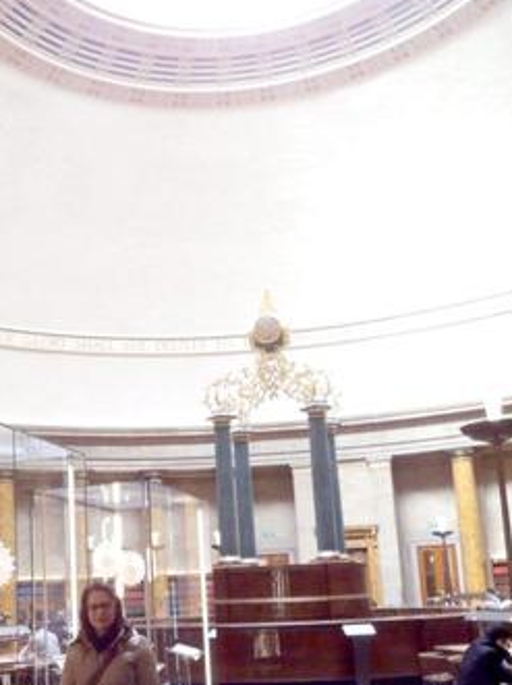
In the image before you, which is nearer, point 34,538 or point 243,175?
point 34,538

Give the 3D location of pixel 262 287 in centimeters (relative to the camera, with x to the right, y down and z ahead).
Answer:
(12, -134, 2064)

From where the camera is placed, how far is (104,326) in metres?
20.3

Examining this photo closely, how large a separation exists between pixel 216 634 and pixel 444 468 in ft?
36.0

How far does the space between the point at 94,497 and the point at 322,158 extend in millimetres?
12953

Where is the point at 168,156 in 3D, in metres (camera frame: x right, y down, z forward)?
(-1.98, -4.07, 18.43)

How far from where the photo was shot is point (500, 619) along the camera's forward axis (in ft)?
36.0

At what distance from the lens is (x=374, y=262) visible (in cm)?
2043

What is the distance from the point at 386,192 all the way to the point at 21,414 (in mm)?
10035

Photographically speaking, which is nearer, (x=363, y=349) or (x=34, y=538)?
(x=34, y=538)

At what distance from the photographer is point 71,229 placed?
61.5ft

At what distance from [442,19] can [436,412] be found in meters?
8.76

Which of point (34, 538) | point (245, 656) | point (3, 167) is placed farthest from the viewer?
point (3, 167)

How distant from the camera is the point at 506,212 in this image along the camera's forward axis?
63.5ft

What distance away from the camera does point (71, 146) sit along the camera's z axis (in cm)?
1754

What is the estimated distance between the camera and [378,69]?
55.6ft

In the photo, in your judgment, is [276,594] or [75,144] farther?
[75,144]

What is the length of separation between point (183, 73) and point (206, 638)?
39.6 feet

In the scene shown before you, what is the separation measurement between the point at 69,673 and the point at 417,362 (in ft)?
59.0

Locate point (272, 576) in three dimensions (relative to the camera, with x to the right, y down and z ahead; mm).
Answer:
(279, 3745, 12575)

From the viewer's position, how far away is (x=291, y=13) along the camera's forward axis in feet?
53.2

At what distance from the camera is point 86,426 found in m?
19.4

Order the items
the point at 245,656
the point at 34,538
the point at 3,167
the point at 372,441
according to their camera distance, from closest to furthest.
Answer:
the point at 34,538 → the point at 245,656 → the point at 3,167 → the point at 372,441
